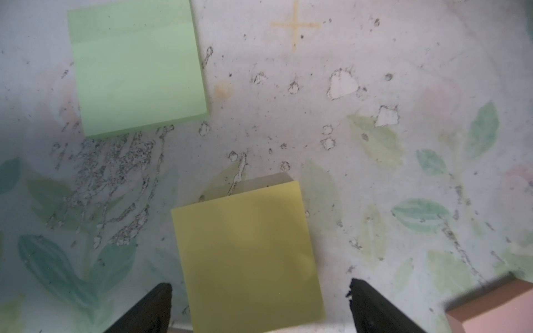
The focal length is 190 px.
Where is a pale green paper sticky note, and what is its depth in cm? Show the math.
Position in the image: (139, 82)
Opposite edges: (75, 74), (198, 54)
Size in the image = √((198 - 75)² + (74 - 54)²) = 125 px
Actual size ≈ 7.8 cm
Depth = focal length · actual size / size in the image = 190 · 7.8 / 125 = 11.9 cm
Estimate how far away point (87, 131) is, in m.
0.117
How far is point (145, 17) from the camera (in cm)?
11.9
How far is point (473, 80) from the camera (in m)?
0.122
